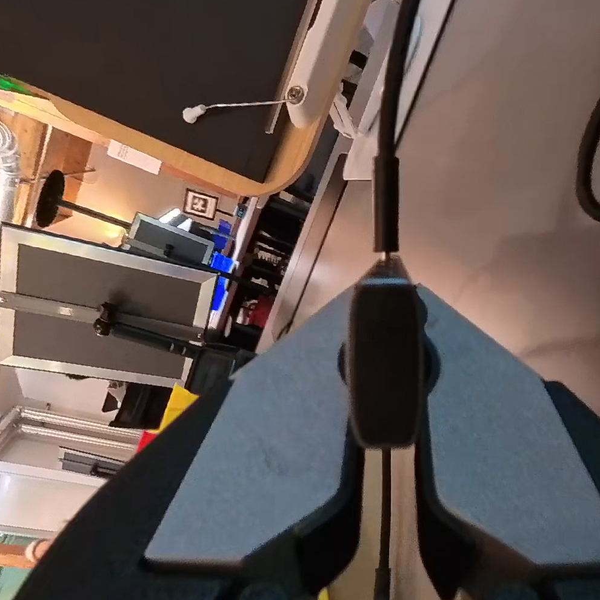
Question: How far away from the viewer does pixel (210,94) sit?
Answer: 15.3 inches

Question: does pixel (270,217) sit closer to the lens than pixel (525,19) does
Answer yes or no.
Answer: no

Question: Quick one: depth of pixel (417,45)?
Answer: 17.2 inches

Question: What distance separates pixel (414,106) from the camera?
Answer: 15.9 inches

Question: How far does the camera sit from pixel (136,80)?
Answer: 16.3 inches

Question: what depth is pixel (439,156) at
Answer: 12.4 inches

